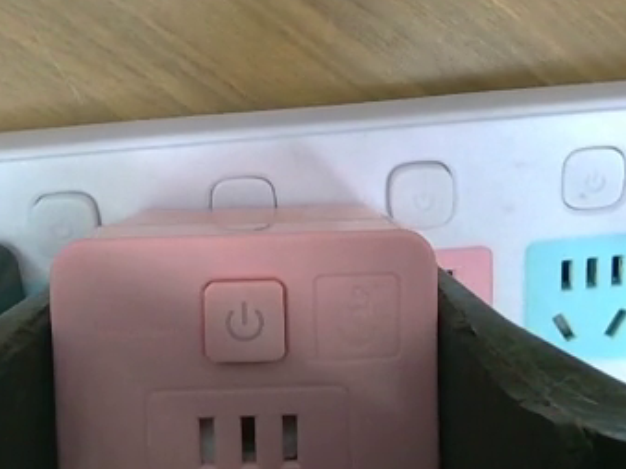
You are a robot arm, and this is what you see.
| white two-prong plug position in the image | white two-prong plug not visible |
